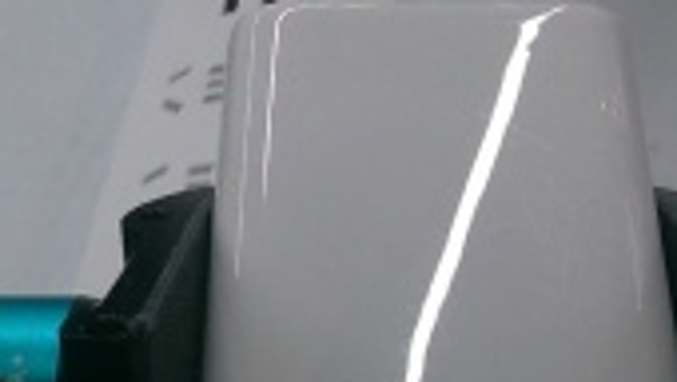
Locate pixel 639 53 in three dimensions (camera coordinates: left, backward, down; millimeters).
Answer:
(-95, -274, -43)

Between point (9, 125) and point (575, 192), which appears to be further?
point (9, 125)

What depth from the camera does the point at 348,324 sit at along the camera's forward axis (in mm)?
91

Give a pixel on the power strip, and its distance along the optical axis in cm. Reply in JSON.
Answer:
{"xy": [193, 101], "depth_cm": 27.1}

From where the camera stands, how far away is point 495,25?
10.6 centimetres

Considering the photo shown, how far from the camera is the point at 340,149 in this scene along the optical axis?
0.099 m

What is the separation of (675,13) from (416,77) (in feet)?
0.690

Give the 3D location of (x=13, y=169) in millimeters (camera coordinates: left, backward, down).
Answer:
(119, -320, -8)

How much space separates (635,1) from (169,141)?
160mm

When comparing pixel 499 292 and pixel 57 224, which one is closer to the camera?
pixel 499 292

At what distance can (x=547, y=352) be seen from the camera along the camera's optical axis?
0.288 ft

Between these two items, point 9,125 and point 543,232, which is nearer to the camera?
point 543,232

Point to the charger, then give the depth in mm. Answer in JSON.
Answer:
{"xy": [432, 228], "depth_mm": 95}

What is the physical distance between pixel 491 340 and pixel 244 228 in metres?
0.030

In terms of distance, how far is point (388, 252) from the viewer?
0.308ft

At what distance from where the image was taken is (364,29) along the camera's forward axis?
0.349ft

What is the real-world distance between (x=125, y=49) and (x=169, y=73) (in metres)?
0.077

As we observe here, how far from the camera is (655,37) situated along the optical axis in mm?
277

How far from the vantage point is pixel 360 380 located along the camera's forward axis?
0.088 metres
